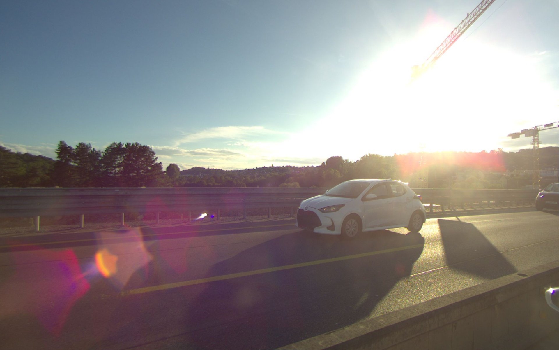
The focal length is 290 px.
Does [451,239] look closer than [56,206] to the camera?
Yes

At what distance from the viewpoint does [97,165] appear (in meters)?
75.1

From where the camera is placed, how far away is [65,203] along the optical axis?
797 cm

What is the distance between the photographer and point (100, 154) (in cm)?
7910

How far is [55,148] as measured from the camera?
75455 mm

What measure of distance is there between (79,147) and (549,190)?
91.3 meters

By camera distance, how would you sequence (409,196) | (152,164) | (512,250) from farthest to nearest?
(152,164)
(409,196)
(512,250)

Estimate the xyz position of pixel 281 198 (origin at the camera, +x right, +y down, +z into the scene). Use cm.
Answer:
(2, 80, 1122)

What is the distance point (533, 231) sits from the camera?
8475 mm

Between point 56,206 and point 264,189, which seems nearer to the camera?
point 56,206

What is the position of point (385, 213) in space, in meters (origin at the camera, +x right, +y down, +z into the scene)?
(2.79, 0.94, 7.69)

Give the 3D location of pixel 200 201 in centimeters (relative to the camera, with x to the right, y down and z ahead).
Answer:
(-274, 78, 969)

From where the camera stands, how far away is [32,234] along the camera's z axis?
6.88 m

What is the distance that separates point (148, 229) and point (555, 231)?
11713 mm

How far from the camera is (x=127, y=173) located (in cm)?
7426

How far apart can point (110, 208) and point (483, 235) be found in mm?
10465

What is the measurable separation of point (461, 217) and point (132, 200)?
11.9m

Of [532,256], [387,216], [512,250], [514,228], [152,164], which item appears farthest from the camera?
[152,164]

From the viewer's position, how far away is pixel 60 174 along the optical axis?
74680 millimetres

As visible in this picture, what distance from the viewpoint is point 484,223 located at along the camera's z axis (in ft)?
32.4

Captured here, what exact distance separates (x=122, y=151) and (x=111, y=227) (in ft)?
269

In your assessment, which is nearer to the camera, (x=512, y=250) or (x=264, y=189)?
(x=512, y=250)

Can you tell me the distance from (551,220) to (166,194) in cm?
1415
